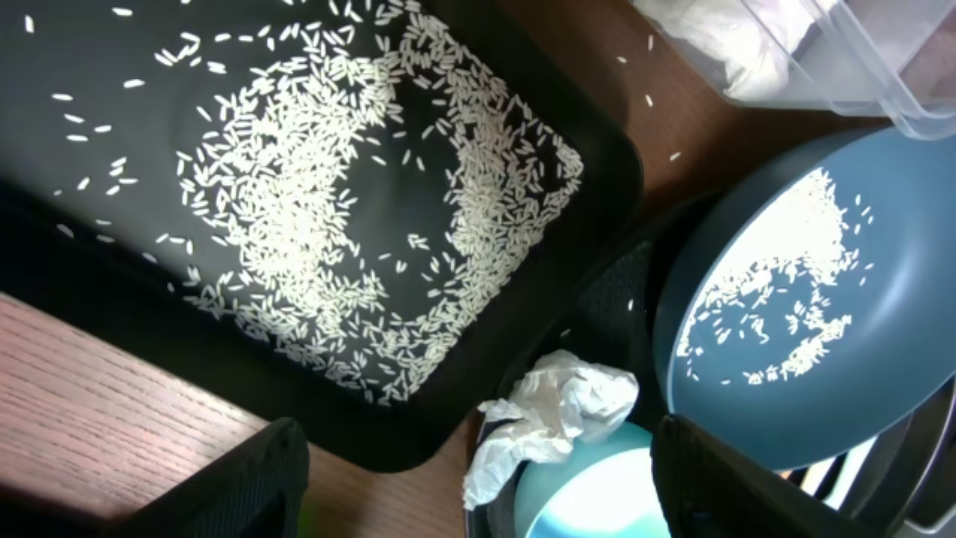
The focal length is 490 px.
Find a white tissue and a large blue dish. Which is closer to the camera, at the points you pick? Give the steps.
White tissue: pixel (572, 398), depth: about 24.0 cm
Large blue dish: pixel (792, 423), depth: about 29.9 cm
Comparison: 24.0 < 29.9
Closer: white tissue
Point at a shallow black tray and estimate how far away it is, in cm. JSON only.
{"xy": [91, 283], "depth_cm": 19.5}
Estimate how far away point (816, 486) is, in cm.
34.7
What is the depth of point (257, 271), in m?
0.22
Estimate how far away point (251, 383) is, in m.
0.22
